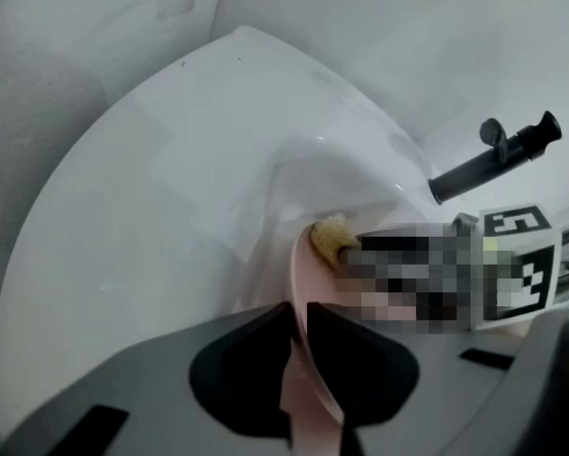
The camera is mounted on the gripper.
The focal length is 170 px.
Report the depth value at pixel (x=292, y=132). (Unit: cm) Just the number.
12.9
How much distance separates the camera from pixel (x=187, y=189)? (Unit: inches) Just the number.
3.3
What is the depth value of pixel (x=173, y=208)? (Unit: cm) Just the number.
7.9
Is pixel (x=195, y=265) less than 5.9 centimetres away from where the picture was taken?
no
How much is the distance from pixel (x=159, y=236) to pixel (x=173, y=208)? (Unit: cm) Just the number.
1.5
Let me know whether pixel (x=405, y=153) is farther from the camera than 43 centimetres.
no
